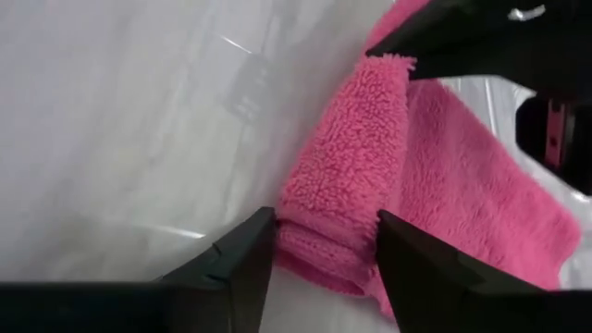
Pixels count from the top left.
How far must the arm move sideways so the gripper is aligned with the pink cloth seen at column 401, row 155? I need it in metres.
right: 0.031 m
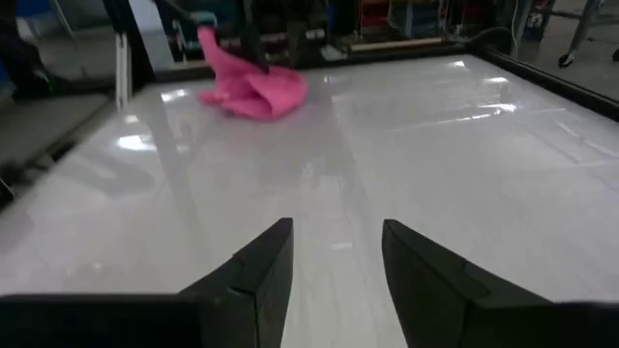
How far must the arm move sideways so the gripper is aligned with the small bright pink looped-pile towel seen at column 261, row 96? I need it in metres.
left: 0.092 m
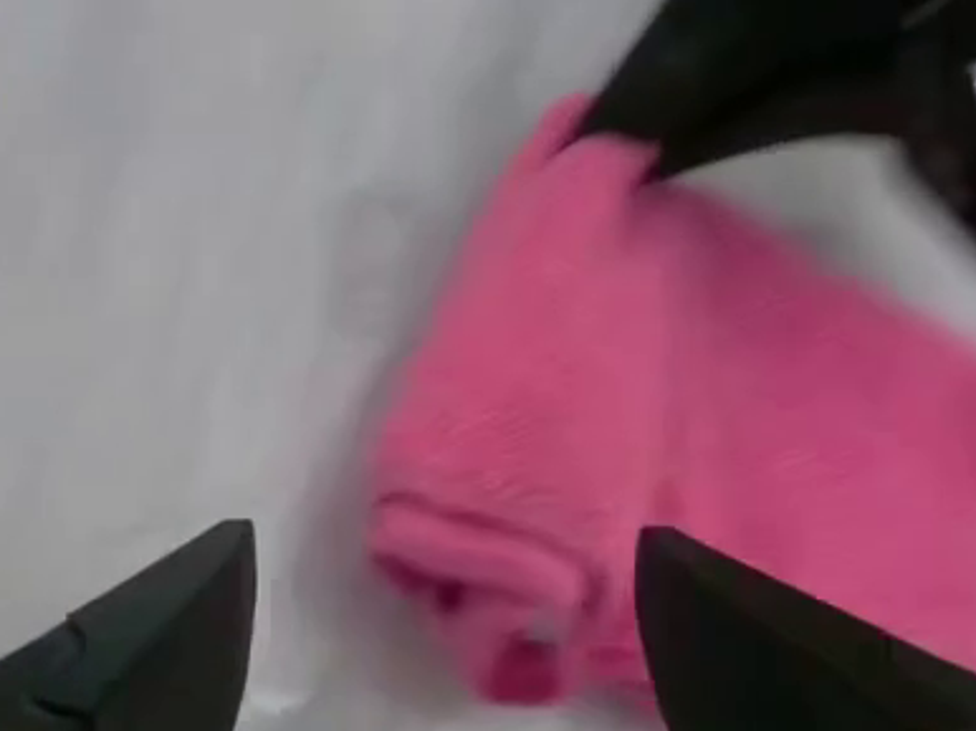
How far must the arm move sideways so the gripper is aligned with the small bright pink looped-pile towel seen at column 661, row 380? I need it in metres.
right: 0.056 m
